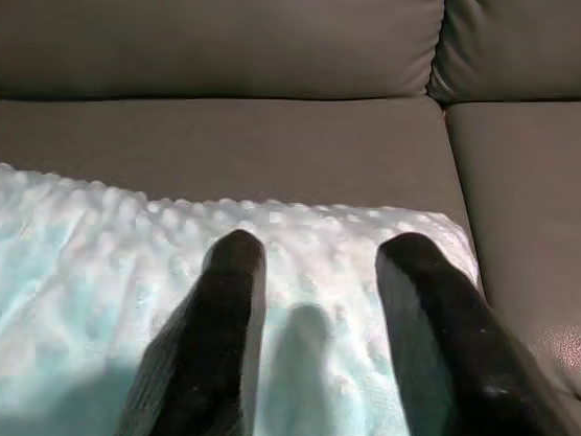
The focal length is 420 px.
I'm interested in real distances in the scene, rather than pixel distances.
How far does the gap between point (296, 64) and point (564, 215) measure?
27.6cm

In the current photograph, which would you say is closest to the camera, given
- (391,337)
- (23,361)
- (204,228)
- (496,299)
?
(391,337)

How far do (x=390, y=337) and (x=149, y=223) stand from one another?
107mm

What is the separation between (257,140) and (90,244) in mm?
269

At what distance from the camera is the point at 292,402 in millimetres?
126

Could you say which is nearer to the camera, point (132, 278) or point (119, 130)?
point (132, 278)

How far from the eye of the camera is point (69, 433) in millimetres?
115

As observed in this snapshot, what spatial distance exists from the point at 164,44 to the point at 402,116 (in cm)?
24.8

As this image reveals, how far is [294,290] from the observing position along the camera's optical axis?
0.15 meters

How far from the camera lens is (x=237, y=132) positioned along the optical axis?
414 millimetres

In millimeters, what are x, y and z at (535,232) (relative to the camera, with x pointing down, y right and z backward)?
(11, 188, -332)

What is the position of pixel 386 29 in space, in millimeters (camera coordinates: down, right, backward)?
(-185, 94, -424)

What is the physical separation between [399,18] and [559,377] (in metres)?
0.34

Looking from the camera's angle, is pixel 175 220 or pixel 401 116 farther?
pixel 401 116

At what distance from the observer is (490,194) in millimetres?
363

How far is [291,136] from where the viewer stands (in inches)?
16.12

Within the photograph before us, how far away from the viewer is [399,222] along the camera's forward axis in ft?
0.67

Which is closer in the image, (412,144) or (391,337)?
(391,337)

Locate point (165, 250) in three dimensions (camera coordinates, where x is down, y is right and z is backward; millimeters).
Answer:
(12, -45, -154)

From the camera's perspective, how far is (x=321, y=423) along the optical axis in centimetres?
12.2

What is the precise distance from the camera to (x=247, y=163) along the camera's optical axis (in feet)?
1.27

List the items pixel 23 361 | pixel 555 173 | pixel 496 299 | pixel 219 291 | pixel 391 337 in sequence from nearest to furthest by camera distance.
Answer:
pixel 219 291, pixel 391 337, pixel 23 361, pixel 496 299, pixel 555 173

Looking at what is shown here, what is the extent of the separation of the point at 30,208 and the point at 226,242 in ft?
0.35
